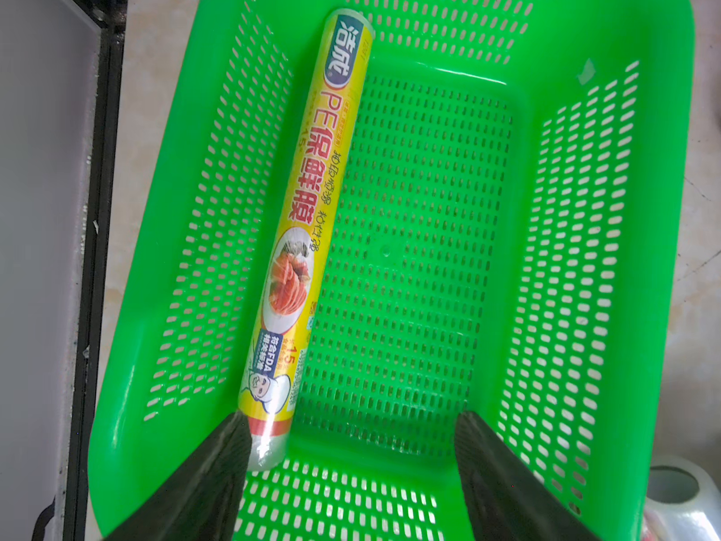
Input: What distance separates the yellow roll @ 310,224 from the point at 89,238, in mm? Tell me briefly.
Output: About 241 mm, straight-line.
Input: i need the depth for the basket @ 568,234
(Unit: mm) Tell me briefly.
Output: I'd estimate 196 mm.
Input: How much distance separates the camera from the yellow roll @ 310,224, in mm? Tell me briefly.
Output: The yellow roll @ 310,224 sits about 205 mm away.
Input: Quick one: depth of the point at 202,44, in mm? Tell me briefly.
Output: That's 158 mm.
